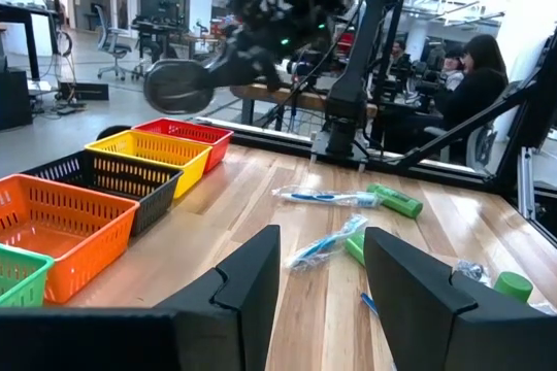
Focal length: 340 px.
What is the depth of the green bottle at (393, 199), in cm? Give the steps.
Physical size ≈ 10.3 cm
Edge pixels: (367, 187), (420, 212)
Apparent size = √((420 − 367)² + (212 − 187)²) = 59 px
Depth = focal length × physical size ÷ apparent size = 340 × 10.3 ÷ 59 = 59.4 cm
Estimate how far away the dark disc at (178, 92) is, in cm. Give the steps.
Physical size ≈ 7.3 cm
Edge pixels: (178, 60), (178, 113)
Apparent size = 113 − 60 = 53 px
Depth = focal length × physical size ÷ apparent size = 340 × 7.3 ÷ 53 = 46.8 cm
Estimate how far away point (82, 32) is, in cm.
418.0
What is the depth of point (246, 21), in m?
0.447
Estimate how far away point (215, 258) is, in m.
0.381
